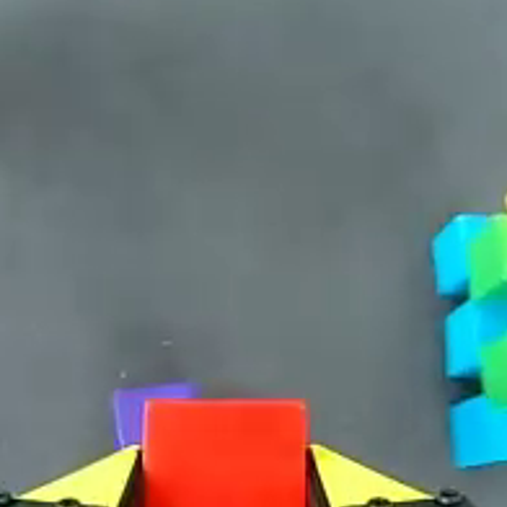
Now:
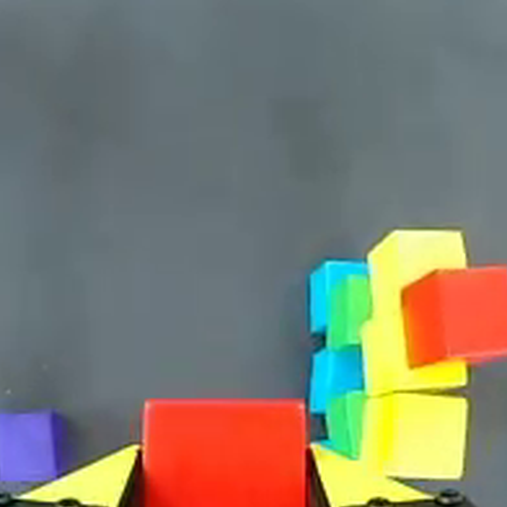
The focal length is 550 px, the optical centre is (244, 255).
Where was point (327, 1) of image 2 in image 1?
out of view
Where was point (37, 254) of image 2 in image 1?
[143, 227]
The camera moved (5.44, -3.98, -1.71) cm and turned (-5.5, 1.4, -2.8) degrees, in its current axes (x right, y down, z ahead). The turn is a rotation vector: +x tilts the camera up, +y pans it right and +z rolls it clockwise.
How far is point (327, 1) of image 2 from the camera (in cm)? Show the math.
Match in image 1: out of view, so can't triangulate
Depth ~ 35.7 cm
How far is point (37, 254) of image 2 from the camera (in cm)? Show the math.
Match in image 1: (143, 227)
Lens distortion: too large to triangulate
Depth ~ 27.0 cm
